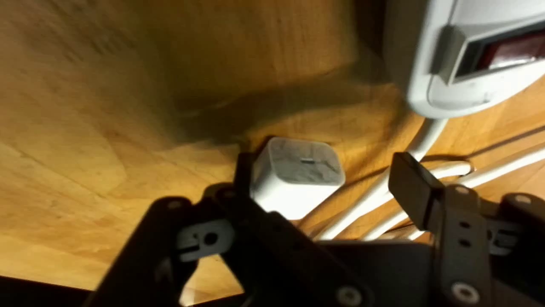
Guess how far the point at <336, 33> is from the lens. Give it in inches. Leave out the unit. 4.3
Given the point at <150, 246> and the point at <55, 159>, return the one closer to the camera. point at <150, 246>
Compute the depth of the point at <506, 156> in camera coordinates. Give it in inches. Leave out the unit. 8.8
What's the depth of the point at <66, 268> in this frame? Give it in inches. Leave out the unit. 10.5
How far is the point at <27, 146> from where the picture was taken? Give it in inches. Leave out the unit. 5.1
Please tell me the depth of the point at <243, 141> as seen from the camera. Give it in inches. Leave out the unit. 6.0
What's the 3D distance the point at <243, 141> to the point at <150, 246>? Give it in inches. Leave out the unit. 2.9
